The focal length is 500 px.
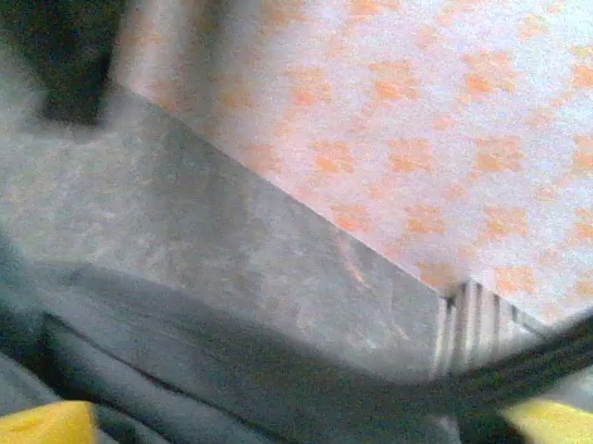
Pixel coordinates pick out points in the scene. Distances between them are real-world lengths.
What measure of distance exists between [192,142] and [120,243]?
0.557 ft

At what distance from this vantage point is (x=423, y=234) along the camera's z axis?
0.647 meters

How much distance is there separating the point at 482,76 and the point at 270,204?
0.258m

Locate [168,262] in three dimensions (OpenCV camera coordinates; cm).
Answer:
(-11.9, 3.7, 45.2)

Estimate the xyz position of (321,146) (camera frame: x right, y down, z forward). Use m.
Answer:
(0.030, -0.092, 0.610)

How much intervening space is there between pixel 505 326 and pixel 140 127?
51.0cm

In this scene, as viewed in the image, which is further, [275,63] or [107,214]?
[275,63]

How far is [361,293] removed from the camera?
553 mm

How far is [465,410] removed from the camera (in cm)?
9.0

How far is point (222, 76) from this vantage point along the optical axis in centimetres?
58.9

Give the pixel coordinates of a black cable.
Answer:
(578, 349)

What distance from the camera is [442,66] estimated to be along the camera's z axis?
51.1 centimetres

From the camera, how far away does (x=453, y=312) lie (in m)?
0.639

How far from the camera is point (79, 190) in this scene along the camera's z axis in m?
0.449

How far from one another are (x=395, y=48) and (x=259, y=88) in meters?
0.163

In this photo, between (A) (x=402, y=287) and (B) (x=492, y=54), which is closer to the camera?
(B) (x=492, y=54)

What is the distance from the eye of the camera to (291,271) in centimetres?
52.1

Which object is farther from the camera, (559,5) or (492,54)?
(492,54)
